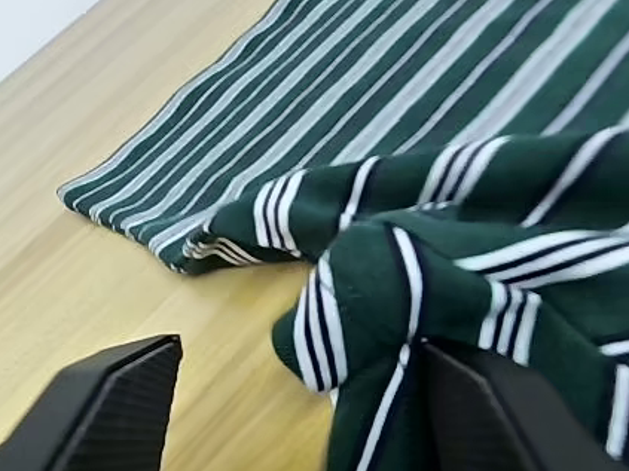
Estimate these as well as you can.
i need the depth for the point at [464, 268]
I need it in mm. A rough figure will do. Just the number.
94
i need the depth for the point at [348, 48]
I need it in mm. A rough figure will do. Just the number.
229
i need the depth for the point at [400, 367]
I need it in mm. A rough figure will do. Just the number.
89
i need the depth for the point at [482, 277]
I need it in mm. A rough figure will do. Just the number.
93
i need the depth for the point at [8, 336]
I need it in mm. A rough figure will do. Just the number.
181
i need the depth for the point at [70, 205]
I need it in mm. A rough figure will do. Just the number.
240
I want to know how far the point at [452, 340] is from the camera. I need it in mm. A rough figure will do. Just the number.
88
